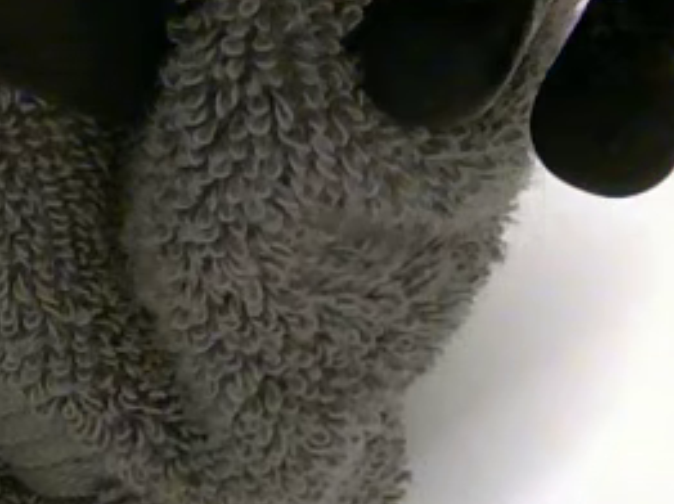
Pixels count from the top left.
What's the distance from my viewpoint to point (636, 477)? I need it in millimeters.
221 millimeters
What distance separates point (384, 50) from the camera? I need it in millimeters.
101 millimeters
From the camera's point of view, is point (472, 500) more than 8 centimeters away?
yep
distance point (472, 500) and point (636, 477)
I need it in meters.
0.046 meters
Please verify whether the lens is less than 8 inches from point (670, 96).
yep
